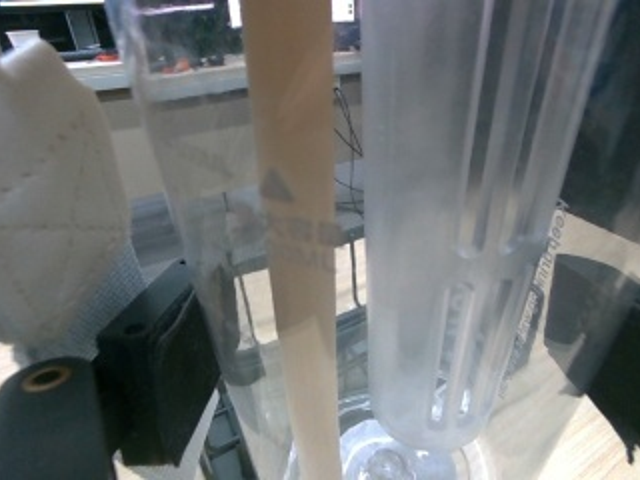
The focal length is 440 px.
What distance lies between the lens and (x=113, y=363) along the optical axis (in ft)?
0.221

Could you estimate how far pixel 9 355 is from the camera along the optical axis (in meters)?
0.363

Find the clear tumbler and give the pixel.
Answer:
(433, 229)

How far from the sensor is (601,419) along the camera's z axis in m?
0.268

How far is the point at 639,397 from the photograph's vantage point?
69mm

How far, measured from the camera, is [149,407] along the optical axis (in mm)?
68
